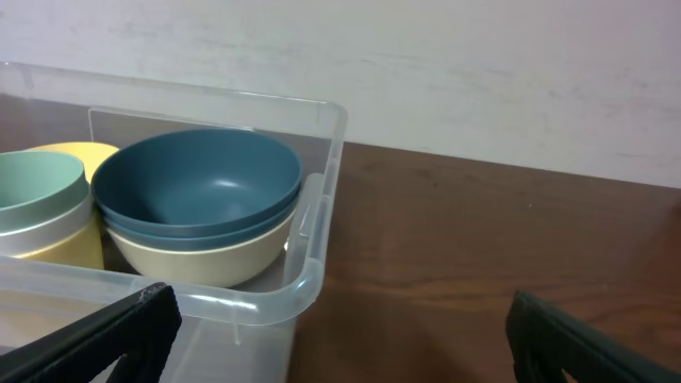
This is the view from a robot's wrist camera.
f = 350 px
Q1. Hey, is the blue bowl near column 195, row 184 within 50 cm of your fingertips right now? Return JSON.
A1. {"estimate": true}

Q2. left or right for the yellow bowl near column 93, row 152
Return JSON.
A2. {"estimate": "left"}

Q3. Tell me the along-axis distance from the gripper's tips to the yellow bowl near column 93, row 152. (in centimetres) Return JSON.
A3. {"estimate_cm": 26.3}

